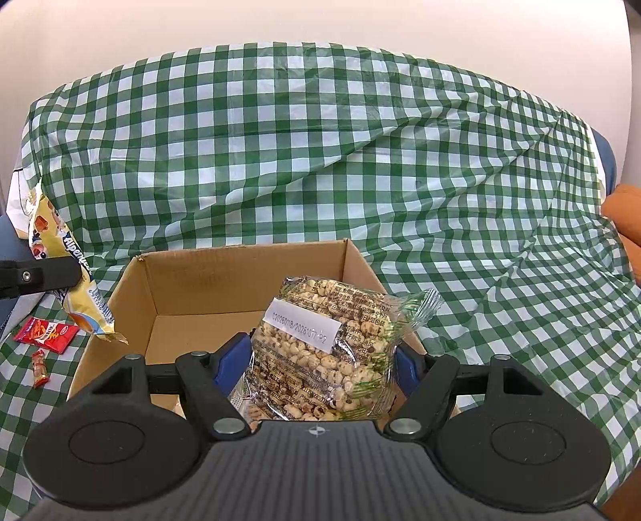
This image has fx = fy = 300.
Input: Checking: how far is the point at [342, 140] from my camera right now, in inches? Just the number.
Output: 21.8
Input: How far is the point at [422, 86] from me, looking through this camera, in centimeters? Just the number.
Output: 55.6
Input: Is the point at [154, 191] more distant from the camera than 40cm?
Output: Yes.
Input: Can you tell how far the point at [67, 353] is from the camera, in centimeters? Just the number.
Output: 32.3
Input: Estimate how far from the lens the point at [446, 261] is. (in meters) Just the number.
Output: 0.589
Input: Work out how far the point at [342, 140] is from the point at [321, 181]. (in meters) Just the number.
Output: 0.094
